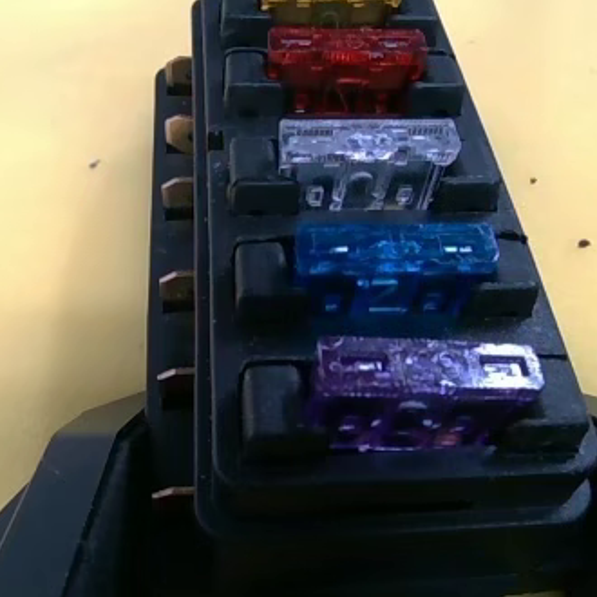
The estimated depth of the blue fuse @ (357, 268) from the camera is 72 millimetres.
The physical length of the blue fuse @ (357, 268) comes to roughly 21 millimetres.
